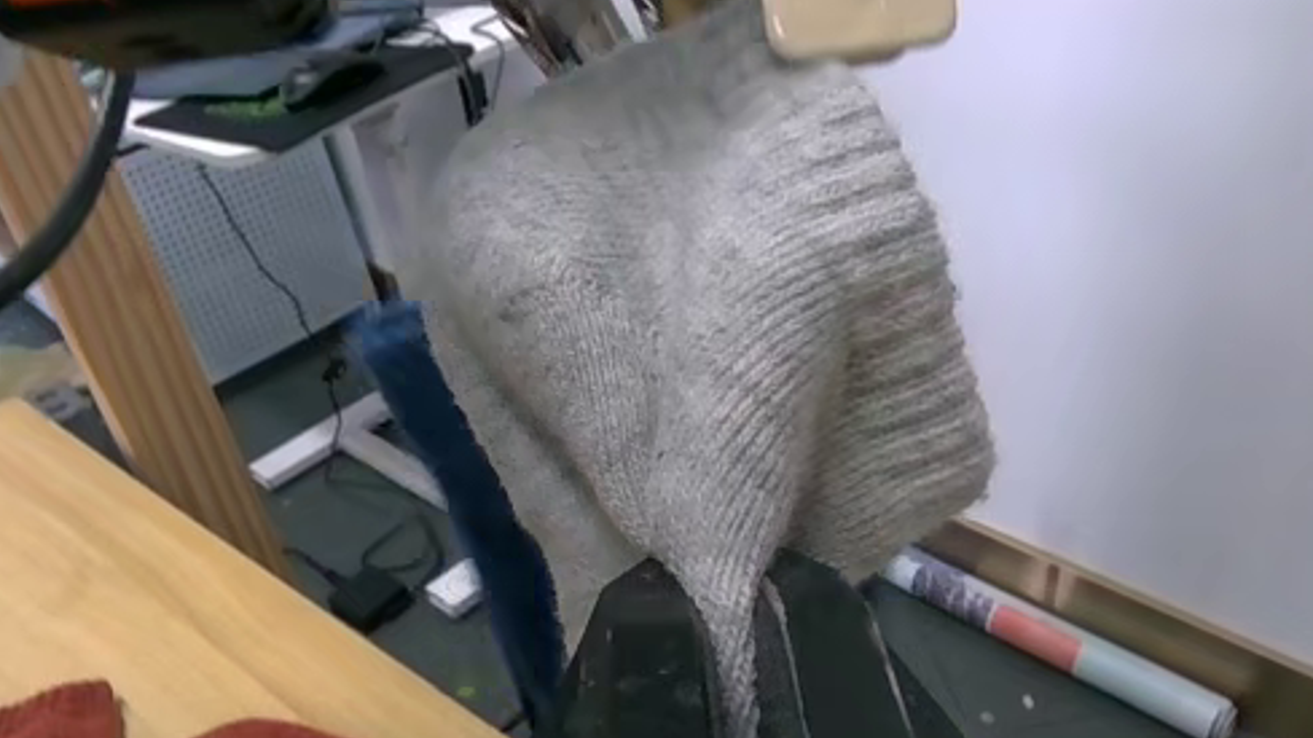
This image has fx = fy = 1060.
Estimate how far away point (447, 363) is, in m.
0.12
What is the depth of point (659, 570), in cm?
9.0
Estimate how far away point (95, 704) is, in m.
0.33
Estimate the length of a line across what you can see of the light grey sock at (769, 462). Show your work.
Actual size ≈ 4.7 cm
Endpoints: (549, 563), (971, 370)
Size in the image = √((971 - 549)² + (563 - 370)²) = 464 px
